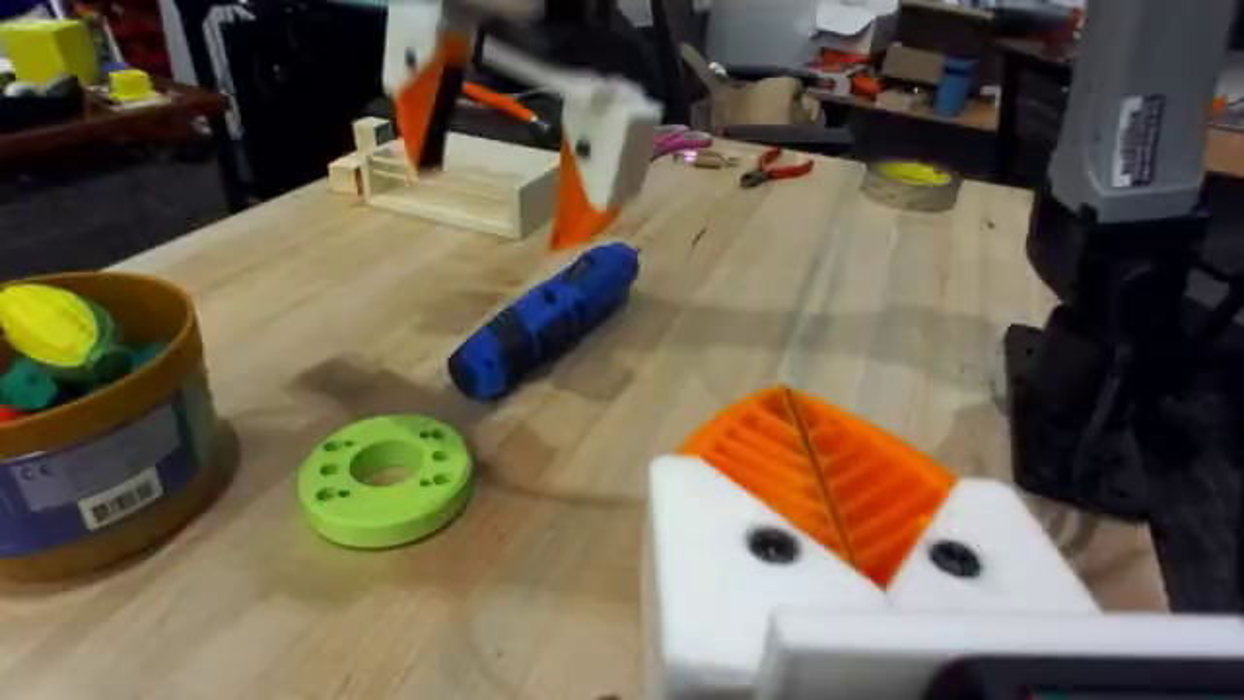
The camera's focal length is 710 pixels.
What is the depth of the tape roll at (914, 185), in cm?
76.4
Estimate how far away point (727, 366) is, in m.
0.51
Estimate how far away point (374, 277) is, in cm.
59.5
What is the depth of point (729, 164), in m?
0.89
